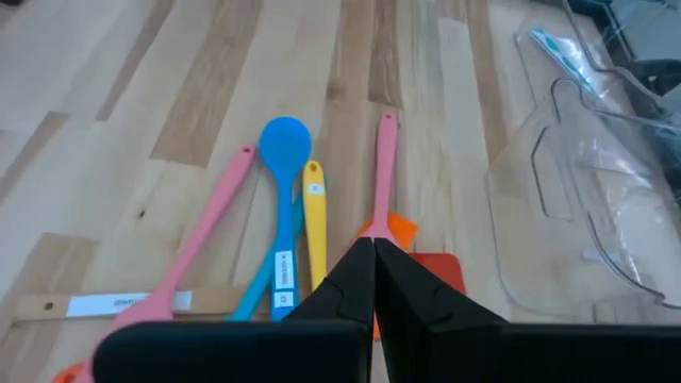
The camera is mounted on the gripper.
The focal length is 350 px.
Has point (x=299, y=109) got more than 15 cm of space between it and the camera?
yes
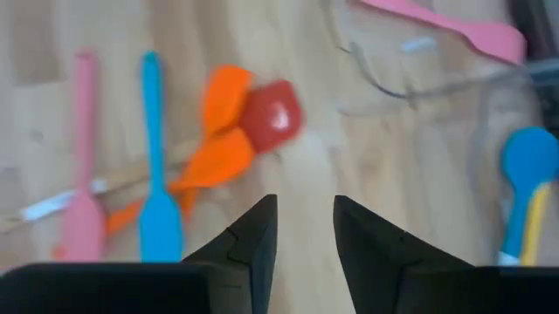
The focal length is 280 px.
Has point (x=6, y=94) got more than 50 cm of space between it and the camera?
no
